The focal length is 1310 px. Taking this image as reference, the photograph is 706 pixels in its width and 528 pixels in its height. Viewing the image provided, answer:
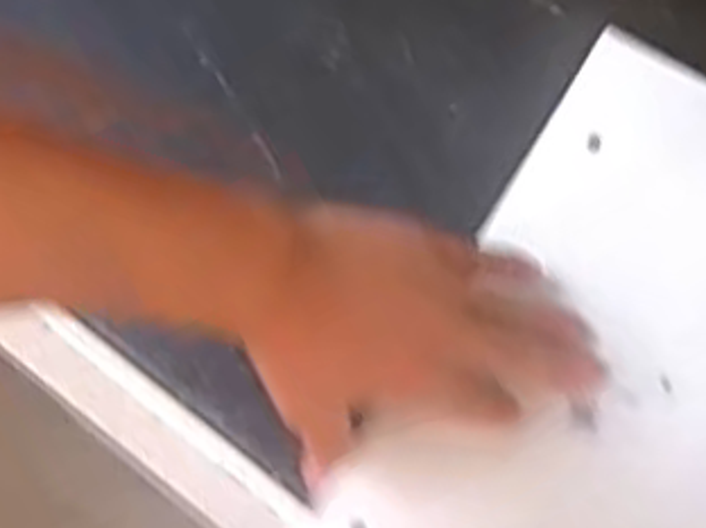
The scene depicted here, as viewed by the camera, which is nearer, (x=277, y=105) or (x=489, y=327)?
(x=489, y=327)

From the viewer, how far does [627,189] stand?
2.079ft

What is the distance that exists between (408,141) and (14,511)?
0.912m

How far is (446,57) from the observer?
0.684 m

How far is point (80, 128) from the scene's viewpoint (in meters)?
0.470

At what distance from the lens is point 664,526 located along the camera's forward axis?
0.584 metres

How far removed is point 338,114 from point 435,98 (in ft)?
0.168

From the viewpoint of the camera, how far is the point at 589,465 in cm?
59.7

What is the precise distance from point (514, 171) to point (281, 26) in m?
0.152

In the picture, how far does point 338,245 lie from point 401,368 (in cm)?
6.3

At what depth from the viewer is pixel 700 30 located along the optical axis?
2.206 ft

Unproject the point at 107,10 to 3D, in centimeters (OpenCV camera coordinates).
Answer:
(-12.8, -13.3, 70.2)

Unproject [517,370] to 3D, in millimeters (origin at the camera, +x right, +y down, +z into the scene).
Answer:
(73, 47, 577)

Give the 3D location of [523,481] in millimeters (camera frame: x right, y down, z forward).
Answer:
(80, 101, 601)

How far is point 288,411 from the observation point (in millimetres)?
567

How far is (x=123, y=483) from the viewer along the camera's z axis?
142.0 centimetres

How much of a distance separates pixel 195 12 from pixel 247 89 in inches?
2.16

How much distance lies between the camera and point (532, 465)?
602 mm

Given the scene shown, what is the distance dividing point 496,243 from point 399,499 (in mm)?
129
